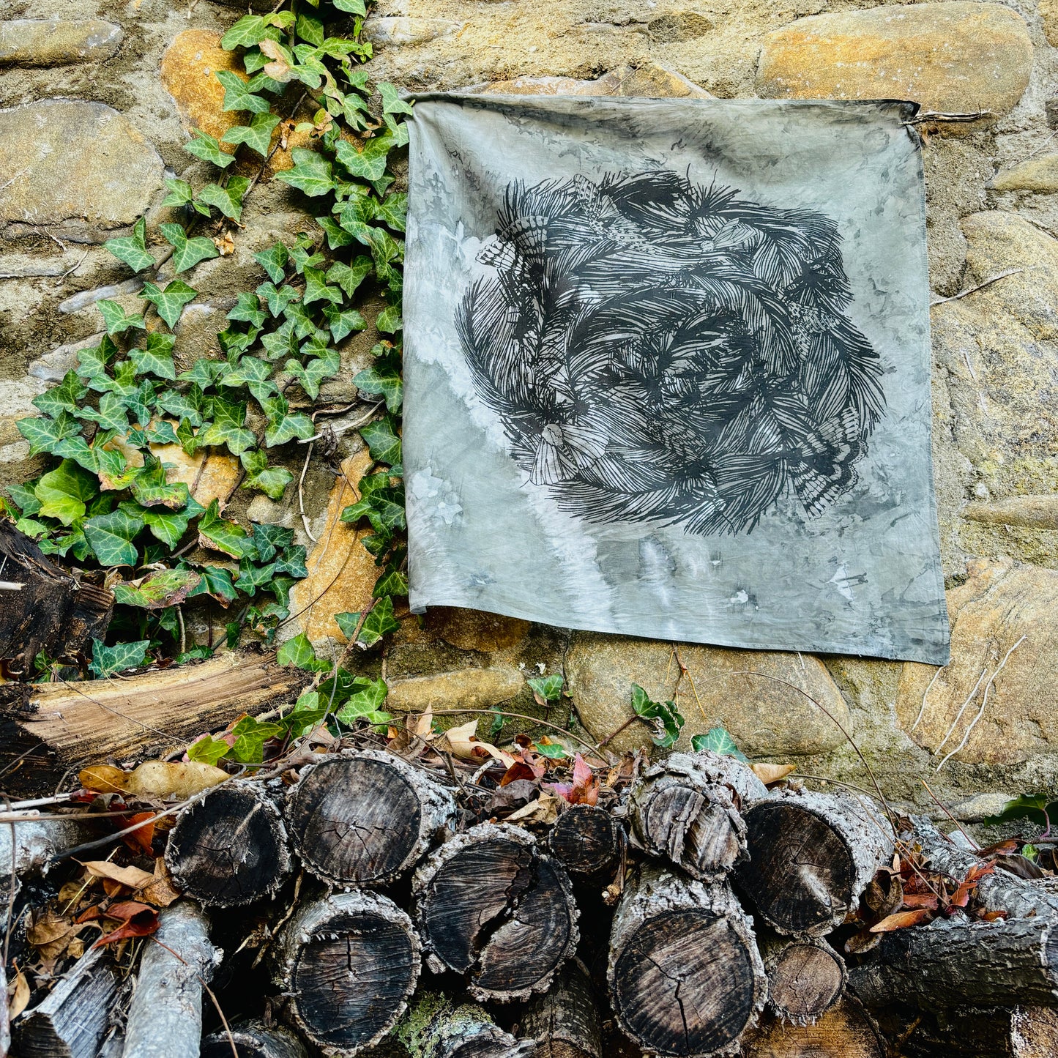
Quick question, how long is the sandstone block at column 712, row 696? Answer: It comes to about 29.6 centimetres.
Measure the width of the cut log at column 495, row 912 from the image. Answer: Probably around 13.5 centimetres.
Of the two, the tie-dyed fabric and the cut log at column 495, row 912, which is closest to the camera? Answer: the cut log
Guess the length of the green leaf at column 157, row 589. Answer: My estimate is 9.5 centimetres.
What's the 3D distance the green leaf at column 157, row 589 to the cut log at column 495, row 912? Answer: Somewhere around 54.4 centimetres.
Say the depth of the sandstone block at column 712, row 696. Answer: Looks like 118.1 centimetres.
